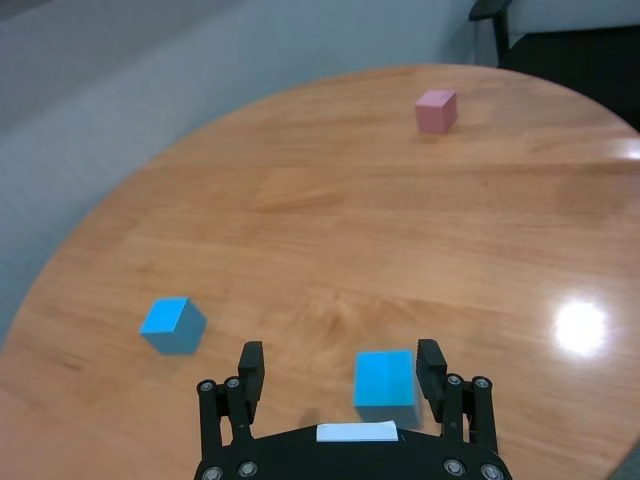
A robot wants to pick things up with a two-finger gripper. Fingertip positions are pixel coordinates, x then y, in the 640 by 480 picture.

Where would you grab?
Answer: [[139, 351], [222, 315]]

